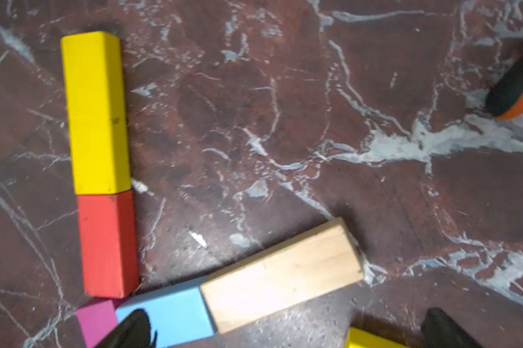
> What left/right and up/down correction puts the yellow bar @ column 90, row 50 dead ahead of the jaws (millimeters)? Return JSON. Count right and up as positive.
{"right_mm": -117, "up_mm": 57}
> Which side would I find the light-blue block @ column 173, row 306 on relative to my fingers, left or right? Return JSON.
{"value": "left"}
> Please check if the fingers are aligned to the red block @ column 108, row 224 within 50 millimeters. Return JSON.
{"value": false}
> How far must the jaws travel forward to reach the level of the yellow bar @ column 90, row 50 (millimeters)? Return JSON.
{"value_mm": 122}
